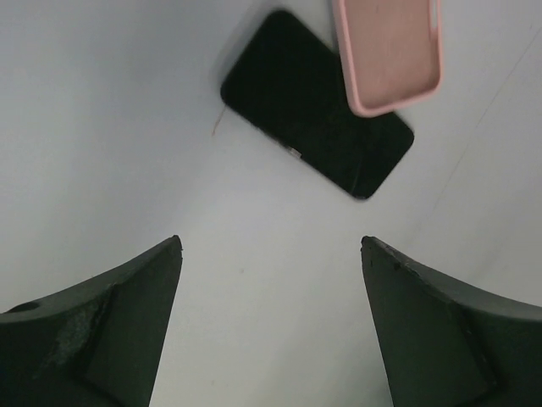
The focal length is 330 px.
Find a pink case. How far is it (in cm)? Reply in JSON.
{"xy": [390, 46], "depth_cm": 22.8}
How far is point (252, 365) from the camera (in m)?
0.314
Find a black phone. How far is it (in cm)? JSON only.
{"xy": [284, 84], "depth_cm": 22.0}
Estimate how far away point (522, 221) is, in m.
0.330
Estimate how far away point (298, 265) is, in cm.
28.5
